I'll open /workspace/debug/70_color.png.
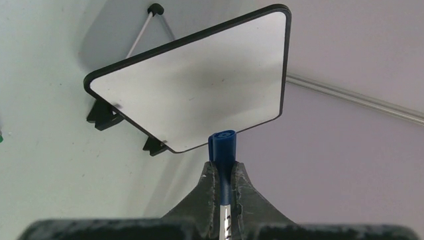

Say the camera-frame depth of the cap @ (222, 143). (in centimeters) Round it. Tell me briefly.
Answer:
About 14 cm.
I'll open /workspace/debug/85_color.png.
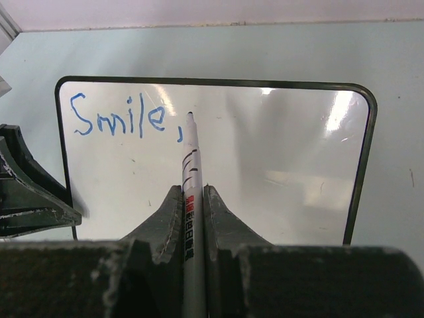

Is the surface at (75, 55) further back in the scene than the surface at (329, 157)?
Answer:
yes
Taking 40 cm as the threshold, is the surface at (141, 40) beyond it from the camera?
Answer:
yes
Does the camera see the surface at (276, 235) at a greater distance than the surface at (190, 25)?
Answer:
no
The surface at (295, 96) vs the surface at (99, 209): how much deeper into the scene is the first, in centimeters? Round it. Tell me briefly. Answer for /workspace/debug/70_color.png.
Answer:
58 cm behind.
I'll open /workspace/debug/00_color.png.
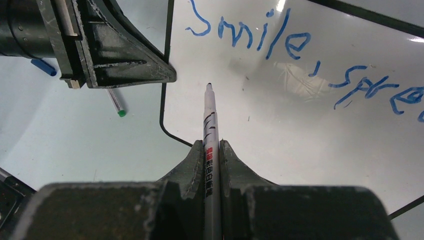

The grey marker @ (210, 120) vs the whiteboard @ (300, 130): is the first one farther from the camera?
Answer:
no
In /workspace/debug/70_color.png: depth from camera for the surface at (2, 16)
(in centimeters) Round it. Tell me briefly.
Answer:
Roughly 21 cm.
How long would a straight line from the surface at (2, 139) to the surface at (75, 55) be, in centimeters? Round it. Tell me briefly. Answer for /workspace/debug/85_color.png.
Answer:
Around 44 cm.
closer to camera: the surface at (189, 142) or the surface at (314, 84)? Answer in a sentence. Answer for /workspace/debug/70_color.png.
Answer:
The surface at (189, 142) sits closer.
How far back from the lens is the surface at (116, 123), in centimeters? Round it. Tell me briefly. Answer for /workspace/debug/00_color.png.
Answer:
33 cm or so.
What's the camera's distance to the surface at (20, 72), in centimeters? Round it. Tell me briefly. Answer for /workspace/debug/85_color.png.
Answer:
Around 62 cm.
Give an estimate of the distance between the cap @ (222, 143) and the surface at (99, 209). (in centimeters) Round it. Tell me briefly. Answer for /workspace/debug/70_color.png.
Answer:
~34 cm
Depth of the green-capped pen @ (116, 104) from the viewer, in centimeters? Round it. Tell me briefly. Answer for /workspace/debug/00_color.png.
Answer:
34 cm or so.
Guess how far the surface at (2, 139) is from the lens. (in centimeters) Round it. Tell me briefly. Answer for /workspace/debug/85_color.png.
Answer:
About 26 cm from the camera.
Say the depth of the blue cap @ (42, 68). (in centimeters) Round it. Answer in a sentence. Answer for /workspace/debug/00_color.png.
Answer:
The blue cap @ (42, 68) sits about 35 cm away.
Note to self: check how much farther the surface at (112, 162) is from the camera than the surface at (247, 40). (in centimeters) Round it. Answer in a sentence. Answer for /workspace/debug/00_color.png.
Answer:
It's 14 cm deeper.
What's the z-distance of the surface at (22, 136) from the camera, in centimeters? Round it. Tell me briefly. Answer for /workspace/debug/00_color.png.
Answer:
34 cm from the camera.
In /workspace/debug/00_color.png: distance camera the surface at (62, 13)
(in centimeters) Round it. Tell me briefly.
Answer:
17 cm or so.
